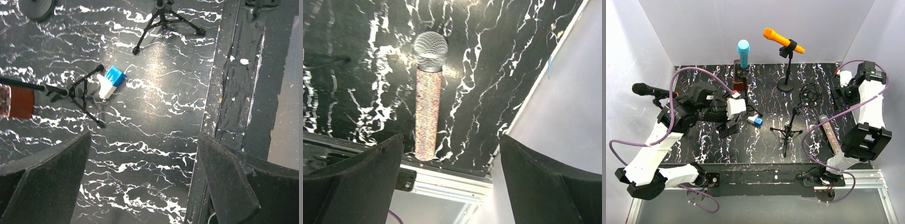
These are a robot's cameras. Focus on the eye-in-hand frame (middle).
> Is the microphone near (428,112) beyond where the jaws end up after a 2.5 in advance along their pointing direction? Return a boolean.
true
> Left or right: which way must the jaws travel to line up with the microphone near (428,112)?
left
